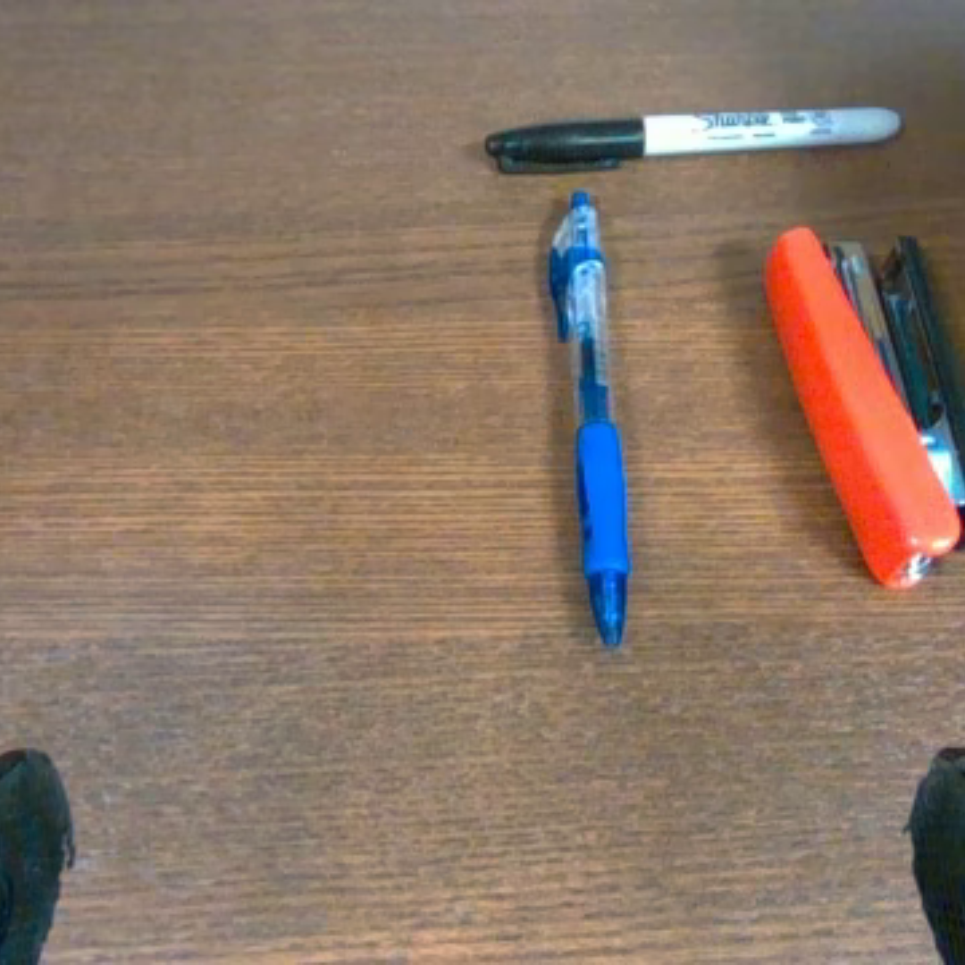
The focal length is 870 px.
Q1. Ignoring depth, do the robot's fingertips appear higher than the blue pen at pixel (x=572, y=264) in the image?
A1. No.

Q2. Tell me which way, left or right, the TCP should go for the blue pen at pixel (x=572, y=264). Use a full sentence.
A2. The side of the gripper that the blue pen at pixel (x=572, y=264) is on is the right.

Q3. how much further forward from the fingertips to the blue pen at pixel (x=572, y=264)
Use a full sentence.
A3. The forward offset of the blue pen at pixel (x=572, y=264) from the gripper's fingertips along the tool axis is 18.5 centimetres.

